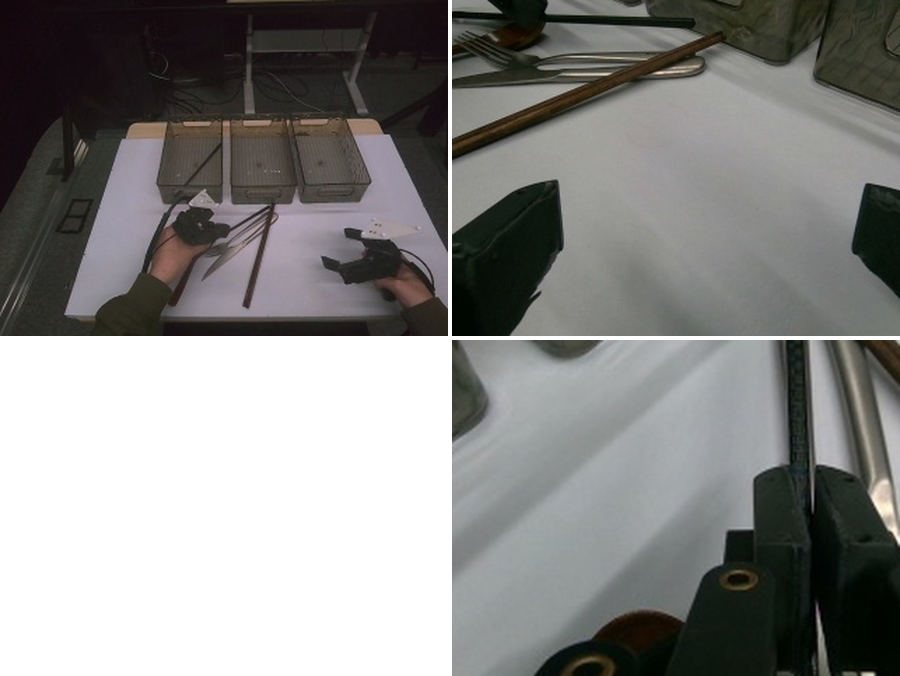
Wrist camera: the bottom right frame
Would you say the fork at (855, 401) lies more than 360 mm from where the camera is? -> No
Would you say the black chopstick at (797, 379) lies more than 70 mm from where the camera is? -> Yes
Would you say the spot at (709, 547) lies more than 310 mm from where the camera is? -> No
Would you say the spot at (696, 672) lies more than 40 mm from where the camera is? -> Yes
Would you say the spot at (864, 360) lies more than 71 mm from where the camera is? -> Yes
